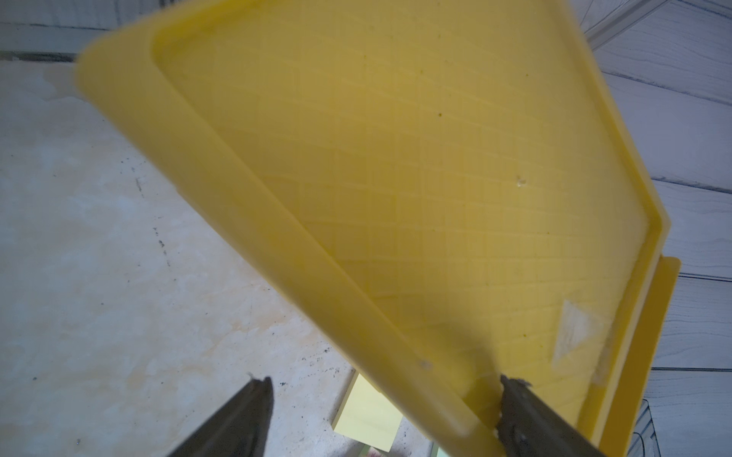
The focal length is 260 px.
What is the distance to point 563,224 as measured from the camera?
119mm

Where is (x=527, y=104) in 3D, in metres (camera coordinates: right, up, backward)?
(0.072, 0.057, -0.117)

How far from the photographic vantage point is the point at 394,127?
0.280ft

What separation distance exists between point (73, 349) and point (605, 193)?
37.7 cm

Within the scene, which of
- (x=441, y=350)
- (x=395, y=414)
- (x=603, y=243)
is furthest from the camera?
(x=395, y=414)

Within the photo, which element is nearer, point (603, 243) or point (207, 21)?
point (207, 21)

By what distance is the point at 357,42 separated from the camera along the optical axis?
83 millimetres

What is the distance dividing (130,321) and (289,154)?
0.814 feet

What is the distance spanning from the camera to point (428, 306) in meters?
0.082

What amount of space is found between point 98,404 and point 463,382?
0.286 meters

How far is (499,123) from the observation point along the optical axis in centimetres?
10.8

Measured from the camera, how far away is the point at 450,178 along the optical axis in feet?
0.307

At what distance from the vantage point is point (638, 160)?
0.498 feet

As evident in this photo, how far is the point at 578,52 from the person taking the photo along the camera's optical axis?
0.135 meters

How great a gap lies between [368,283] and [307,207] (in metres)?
0.027

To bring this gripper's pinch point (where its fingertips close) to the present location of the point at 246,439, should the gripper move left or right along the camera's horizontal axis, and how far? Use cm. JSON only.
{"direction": "left", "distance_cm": 3.9}

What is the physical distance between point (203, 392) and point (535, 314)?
0.274 meters

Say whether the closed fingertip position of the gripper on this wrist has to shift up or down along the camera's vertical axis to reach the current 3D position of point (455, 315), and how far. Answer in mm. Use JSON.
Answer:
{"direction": "up", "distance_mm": 26}

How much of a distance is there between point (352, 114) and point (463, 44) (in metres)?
0.062

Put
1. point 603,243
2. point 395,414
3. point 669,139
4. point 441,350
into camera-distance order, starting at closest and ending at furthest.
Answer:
point 441,350, point 603,243, point 395,414, point 669,139

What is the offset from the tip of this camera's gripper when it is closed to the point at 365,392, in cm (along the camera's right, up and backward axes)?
(-0.7, -11.2, -19.1)

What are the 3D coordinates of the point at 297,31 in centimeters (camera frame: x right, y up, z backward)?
(-2.2, 5.6, -7.5)

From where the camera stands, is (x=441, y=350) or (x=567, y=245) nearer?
(x=441, y=350)

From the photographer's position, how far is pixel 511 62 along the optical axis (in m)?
0.115

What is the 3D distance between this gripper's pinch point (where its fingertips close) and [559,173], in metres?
0.122

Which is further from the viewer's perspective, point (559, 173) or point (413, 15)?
point (559, 173)

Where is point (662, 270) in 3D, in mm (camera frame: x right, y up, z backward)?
(175, -19, -154)
